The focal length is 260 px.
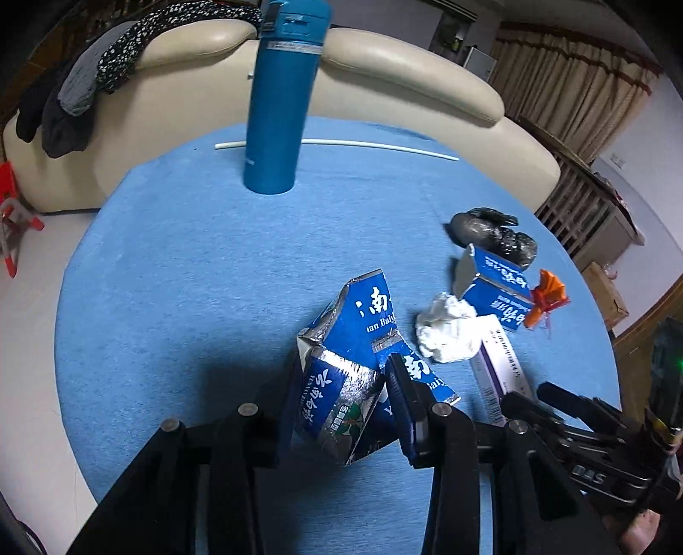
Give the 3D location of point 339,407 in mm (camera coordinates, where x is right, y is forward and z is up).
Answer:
(-1, 110, -59)

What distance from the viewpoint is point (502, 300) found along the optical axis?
0.227 meters

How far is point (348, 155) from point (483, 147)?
1.596ft

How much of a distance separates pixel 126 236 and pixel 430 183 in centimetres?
45.2

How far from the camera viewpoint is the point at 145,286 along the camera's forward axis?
0.172 m

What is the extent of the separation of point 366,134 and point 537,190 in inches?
25.50

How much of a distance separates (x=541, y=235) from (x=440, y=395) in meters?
0.552

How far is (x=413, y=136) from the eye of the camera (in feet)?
1.948

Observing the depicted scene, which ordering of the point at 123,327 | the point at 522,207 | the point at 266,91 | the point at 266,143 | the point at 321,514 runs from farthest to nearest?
the point at 522,207, the point at 266,143, the point at 266,91, the point at 123,327, the point at 321,514

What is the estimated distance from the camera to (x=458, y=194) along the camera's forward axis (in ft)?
1.420

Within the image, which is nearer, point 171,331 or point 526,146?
point 171,331

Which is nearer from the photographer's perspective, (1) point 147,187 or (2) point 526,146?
(1) point 147,187

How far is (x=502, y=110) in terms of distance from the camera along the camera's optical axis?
0.535 meters

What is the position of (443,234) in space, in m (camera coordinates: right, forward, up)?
(0.133, 0.323, 0.058)

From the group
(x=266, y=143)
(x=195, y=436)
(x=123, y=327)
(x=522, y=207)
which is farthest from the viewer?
(x=522, y=207)

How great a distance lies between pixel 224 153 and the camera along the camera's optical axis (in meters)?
0.331

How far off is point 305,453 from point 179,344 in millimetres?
111

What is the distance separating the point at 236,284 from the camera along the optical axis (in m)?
0.198

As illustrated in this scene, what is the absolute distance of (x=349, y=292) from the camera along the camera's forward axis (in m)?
0.131

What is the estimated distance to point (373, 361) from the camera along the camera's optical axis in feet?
0.394

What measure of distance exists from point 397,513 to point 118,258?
0.994 feet

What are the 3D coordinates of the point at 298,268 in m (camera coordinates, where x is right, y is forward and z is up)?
(-0.037, 0.225, 0.008)

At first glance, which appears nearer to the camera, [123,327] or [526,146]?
[123,327]
